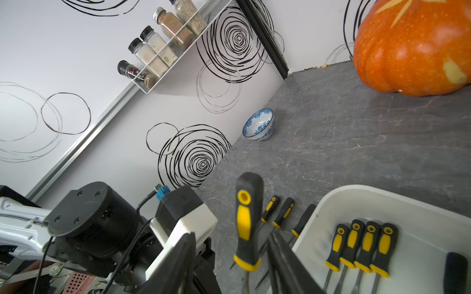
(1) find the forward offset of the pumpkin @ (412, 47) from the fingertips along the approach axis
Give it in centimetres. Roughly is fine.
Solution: approximately 21 cm
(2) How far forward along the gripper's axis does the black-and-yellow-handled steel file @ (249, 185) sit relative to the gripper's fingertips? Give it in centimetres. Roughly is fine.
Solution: approximately 1 cm
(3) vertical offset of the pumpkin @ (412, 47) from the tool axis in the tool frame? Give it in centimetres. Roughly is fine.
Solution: up by 10 cm
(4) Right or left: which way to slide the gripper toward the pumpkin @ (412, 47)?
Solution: right
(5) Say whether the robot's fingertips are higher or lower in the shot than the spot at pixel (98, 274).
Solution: higher
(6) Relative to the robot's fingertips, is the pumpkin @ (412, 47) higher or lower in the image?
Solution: higher
